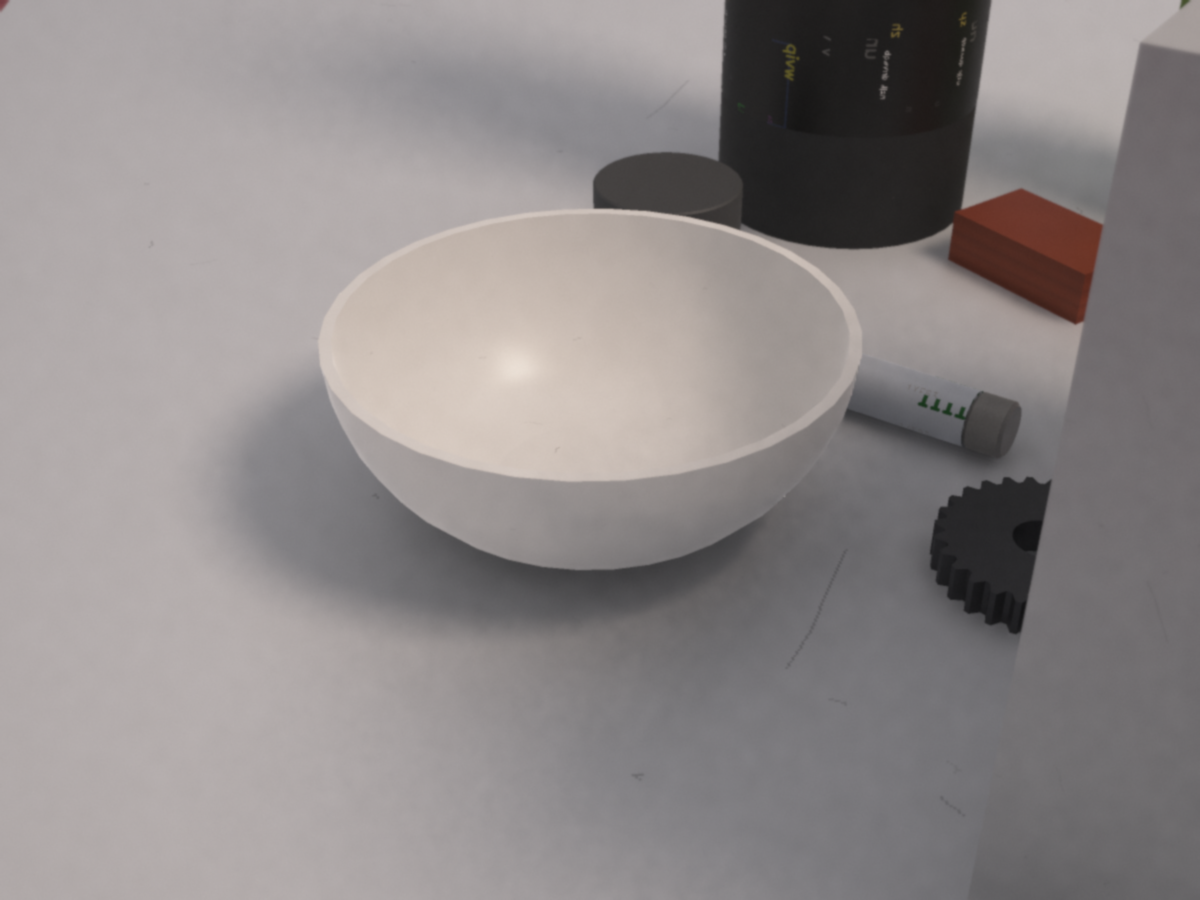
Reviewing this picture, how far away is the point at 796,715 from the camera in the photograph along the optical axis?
0.326 metres

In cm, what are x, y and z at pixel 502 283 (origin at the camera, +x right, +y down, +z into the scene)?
(-2.7, -4.6, 42.0)

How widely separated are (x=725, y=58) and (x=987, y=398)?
0.173 m

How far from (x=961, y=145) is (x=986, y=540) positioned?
194 millimetres

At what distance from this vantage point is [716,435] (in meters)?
0.405

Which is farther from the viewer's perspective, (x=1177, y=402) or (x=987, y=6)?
(x=987, y=6)

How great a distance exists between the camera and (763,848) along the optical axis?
29.6cm

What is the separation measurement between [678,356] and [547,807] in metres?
0.155

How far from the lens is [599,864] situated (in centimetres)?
29.3

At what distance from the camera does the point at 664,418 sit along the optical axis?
1.359 ft

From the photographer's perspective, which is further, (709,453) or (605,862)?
(709,453)

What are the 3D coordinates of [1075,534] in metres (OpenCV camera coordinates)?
(0.069, 0.012, 0.218)

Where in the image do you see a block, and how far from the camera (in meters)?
(1030, 250), 0.471 meters

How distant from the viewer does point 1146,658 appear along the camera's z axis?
0.725ft

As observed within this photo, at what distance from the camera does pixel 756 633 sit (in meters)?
0.348

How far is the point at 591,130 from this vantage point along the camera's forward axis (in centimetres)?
59.6

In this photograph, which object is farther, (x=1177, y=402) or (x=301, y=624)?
(x=301, y=624)

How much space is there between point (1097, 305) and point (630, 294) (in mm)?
234
